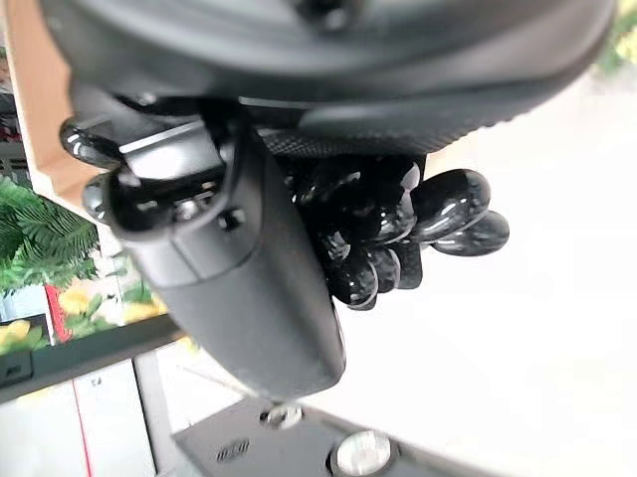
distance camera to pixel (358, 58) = 4.3 cm
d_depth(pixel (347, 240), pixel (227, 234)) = 4.3 cm
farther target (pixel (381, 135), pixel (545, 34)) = Pixel (381, 135)
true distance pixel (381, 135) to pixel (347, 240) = 3.6 cm
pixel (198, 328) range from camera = 6.1 cm
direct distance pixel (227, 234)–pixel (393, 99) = 3.7 cm
